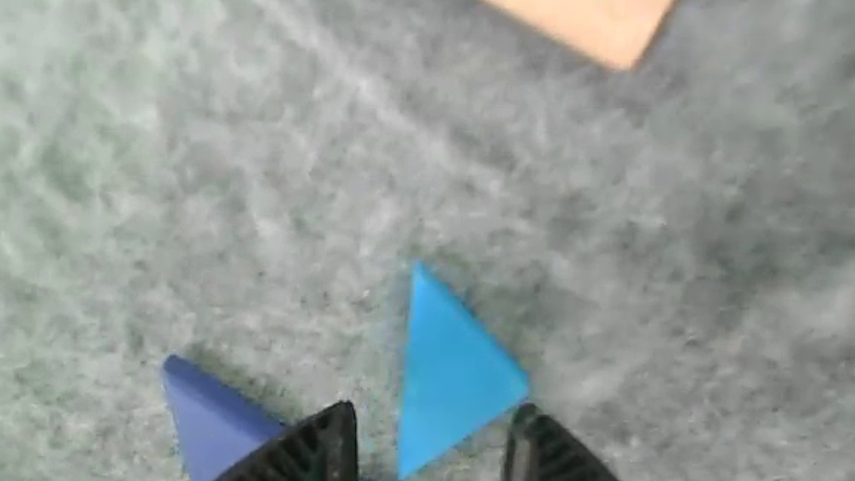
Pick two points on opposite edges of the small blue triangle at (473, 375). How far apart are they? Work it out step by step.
Real size ~ 2.4 cm
Edge pixels: (405, 369), (527, 380)
Size in pixels = sqrt((527 - 405)**2 + (380 - 369)**2) = 122 px
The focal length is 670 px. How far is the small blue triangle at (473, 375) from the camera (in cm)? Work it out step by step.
Distance = focal length * real size / size in pixels = 670 * 2.4 / 122 = 13.2 cm
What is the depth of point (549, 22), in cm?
10.2
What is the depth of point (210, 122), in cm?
11.7
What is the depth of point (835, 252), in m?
0.123
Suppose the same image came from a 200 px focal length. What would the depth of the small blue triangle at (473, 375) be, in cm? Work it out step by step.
Distance = focal length * real size / size in pixels = 200 * 2.4 / 122 = 3.9 cm
